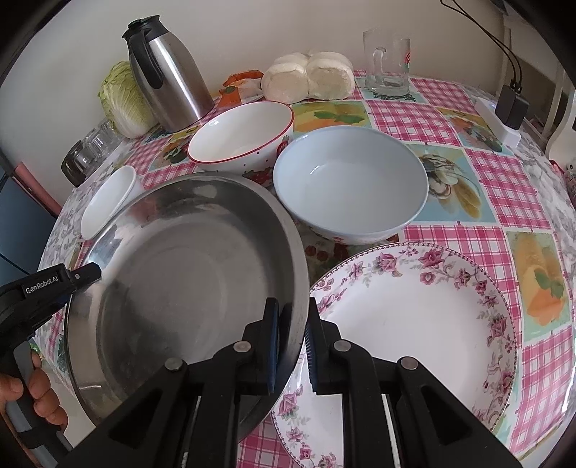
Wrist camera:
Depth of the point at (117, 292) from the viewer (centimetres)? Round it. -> Approx. 17 centimetres.
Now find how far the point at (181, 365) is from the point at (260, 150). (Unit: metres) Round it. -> Approx. 0.16 metres.
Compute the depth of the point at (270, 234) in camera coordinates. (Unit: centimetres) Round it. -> Approx. 15 centimetres.
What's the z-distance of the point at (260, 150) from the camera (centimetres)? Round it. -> Approx. 17 centimetres.
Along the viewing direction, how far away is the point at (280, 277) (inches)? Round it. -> Approx. 6 inches.
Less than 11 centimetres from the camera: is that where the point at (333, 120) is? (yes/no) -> No.
